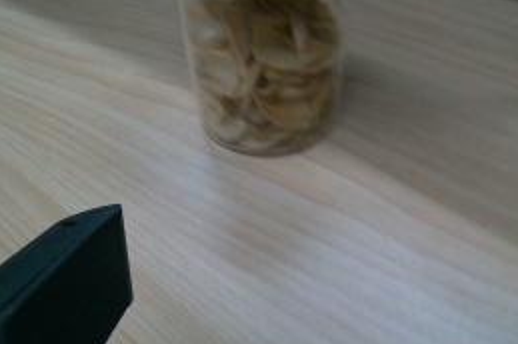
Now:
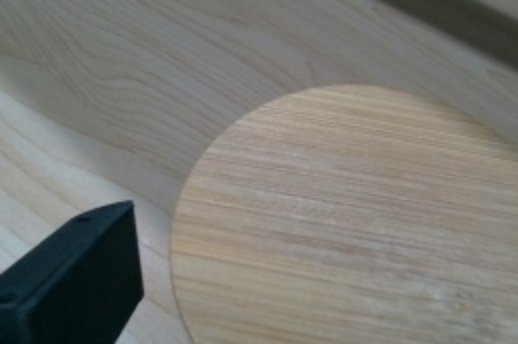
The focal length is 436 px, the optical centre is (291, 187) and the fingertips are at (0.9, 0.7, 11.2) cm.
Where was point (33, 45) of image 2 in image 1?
out of view
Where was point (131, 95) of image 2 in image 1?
[108, 2]
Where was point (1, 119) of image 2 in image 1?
[8, 22]
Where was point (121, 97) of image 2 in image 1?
[101, 3]
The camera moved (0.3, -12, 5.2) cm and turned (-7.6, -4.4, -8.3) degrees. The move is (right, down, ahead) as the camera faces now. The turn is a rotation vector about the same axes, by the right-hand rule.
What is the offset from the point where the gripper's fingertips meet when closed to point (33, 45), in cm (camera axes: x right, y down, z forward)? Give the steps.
Match in image 1: out of view, so can't triangulate
Estimated depth ~ 22.1 cm
Right of the camera ~ -13.2 cm
Down from the camera ~ -7.3 cm
From the fingertips = (right, down, depth) - fingertips = (-13.2, -7.3, 22.1) - (0.9, 0.7, 11.2) = (-14.1, -8.0, 10.9) cm
Would closing now pinch that exact spot? no
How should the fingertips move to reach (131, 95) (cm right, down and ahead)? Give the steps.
Match in image 1: (108, 2)
Lens distortion: small
With the camera's turn undone = (108, 2) rotated by (7.6, 4.4, 8.3) degrees = (168, -88)
Parallax in y = -88 - 95 = -183 px
Pixels from centre = -88 - 187 = -275 px
Depth = (focal length * move down - pixels from centre * move ahead) / parallax = (436 * (-12) - (-275) * 5.2) / (-183) = (-5232 - (-1430)) / (-183) = -3802 / (-183) = 20.8 cm
Right of the camera = (x - centre x) * depth / focal length = (131 - 291) * 20.8 / 436 = -7.6 cm
Down from the camera = (y - centre y) * depth / focal length = (95 - 187) * 20.8 / 436 = -4.4 cm
From the fingertips = (right, down, depth) - fingertips = (-7.6, -4.4, 20.8) - (0.9, 0.7, 11.2) = (-8.5, -5.1, 9.6) cm
Would closing now pinch that exact spot? no
